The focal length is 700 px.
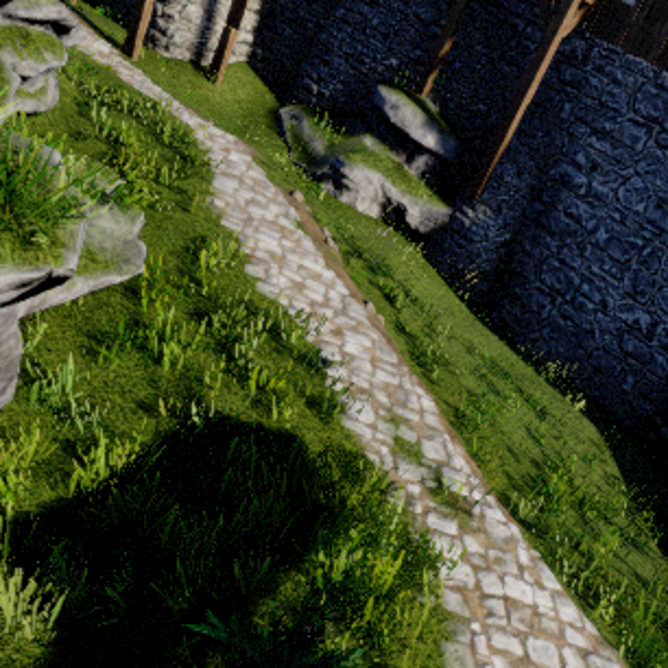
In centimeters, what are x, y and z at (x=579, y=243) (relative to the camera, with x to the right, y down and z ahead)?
(629, -231, 1702)

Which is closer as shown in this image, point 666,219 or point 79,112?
point 79,112

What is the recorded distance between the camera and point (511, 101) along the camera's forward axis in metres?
16.5

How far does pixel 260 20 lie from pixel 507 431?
15.2 metres

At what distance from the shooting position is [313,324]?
974 centimetres

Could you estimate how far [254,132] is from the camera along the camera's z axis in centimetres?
1902

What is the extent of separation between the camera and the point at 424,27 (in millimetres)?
18295

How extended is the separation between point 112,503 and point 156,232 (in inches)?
206

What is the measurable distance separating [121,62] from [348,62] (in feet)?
19.5

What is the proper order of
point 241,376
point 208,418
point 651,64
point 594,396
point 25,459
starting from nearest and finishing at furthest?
point 25,459 < point 208,418 < point 241,376 < point 651,64 < point 594,396

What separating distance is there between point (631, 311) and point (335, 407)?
34.6 ft

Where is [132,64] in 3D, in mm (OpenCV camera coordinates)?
(-5147, -7055, 18441)

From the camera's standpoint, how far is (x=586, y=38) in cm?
1602

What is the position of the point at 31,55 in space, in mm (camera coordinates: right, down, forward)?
(-4609, -4374, 11286)

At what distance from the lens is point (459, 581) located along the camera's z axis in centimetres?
730

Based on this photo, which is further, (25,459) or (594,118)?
(594,118)

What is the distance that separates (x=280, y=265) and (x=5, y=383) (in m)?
5.51

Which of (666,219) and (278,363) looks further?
(666,219)

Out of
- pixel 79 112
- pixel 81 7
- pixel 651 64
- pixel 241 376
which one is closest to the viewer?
pixel 241 376

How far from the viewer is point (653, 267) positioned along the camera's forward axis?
51.7 feet

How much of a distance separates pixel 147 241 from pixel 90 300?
1.84 m

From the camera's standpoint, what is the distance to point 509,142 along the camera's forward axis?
1736 centimetres

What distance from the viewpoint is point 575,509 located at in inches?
423
